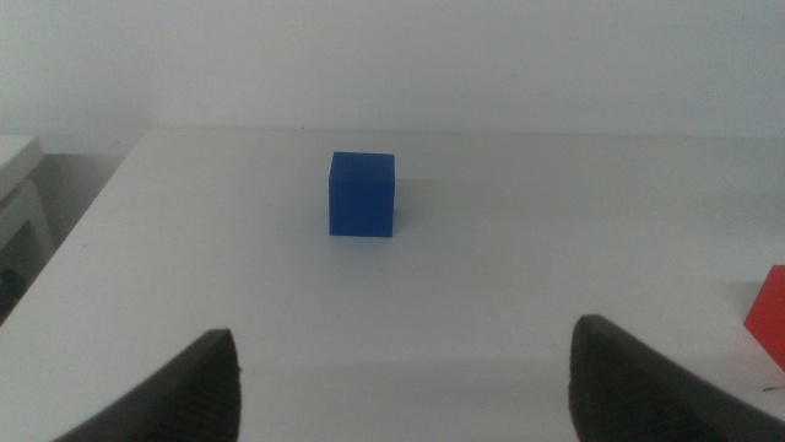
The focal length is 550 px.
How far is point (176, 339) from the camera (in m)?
0.34
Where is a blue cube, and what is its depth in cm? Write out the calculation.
Pixel: (362, 193)
Edge pixels: (360, 236), (363, 153)
Span in the image = sqrt((363 - 360)^2 + (236 - 153)^2) = 83 px
Actual span: about 6.8 cm
Distance from the camera = focal length * actual span / span in the image = 550 * 6.8 / 83 = 45.1 cm
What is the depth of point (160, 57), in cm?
56.9
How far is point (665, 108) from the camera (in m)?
0.63
